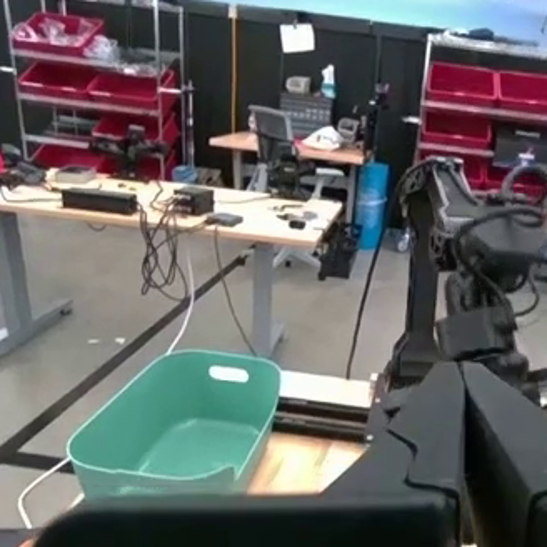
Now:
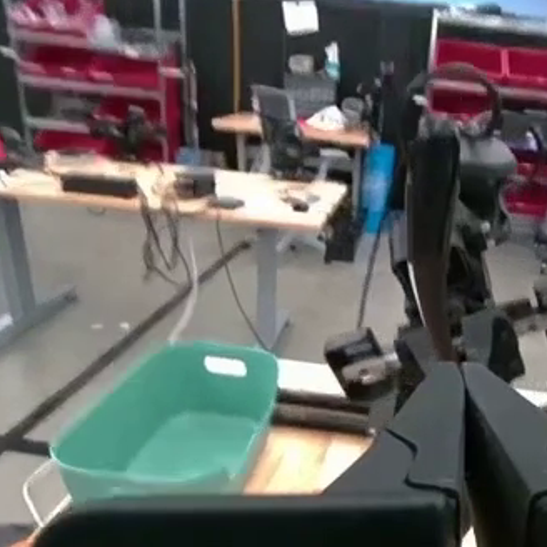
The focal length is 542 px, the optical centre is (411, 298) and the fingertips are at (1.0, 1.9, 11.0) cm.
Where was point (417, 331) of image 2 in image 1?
[415, 338]
